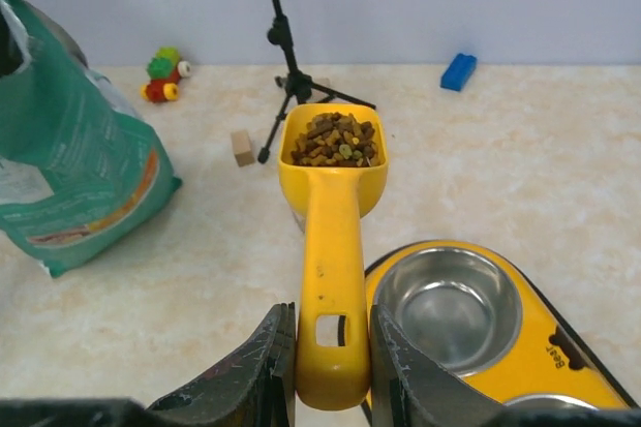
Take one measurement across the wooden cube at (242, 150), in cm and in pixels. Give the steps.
Physical span ≈ 5.5 cm
Edge pixels: (237, 130), (246, 165)
Apparent span = sqrt((246 - 237)^2 + (165 - 130)^2) = 36 px
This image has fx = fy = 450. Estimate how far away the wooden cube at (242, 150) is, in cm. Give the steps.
Depth = focal length * physical span / apparent span = 450 * 5.5 / 36 = 68.8 cm
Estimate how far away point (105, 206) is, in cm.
43.9
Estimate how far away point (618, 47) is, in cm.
63.9
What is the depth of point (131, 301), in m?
0.543
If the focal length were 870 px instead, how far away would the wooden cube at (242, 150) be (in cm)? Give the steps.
Depth = focal length * physical span / apparent span = 870 * 5.5 / 36 = 132.9 cm
